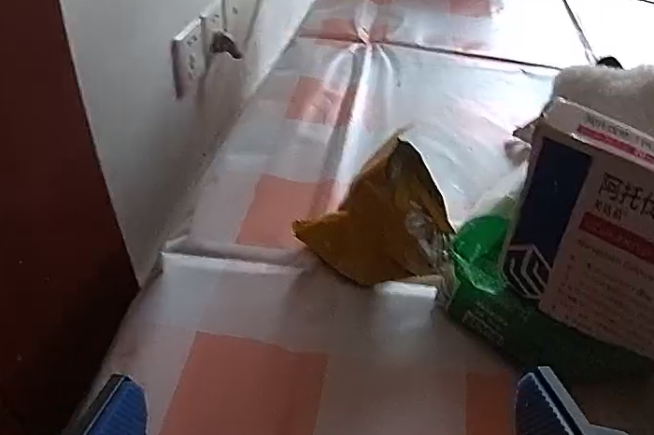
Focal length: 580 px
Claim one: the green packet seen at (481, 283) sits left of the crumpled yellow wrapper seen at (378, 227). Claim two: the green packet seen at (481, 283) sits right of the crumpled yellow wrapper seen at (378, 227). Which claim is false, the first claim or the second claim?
the first claim
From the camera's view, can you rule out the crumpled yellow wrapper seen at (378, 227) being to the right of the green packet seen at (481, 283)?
yes
